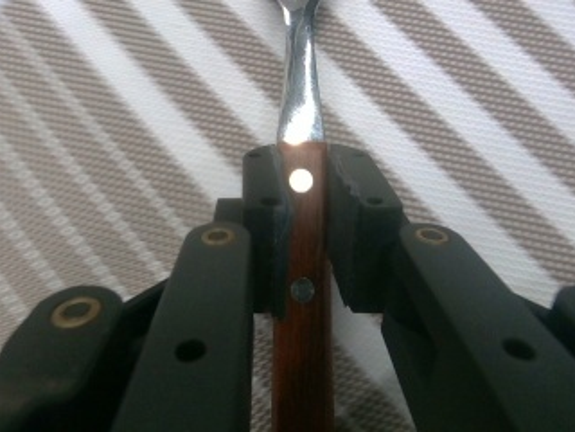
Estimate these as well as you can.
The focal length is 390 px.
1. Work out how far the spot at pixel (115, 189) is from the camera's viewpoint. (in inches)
The spot at pixel (115, 189) sits about 4.5in away.
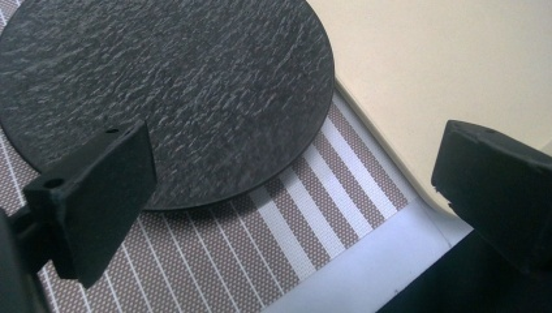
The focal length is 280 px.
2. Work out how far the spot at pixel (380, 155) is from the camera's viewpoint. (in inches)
The spot at pixel (380, 155) sits about 7.9in away.
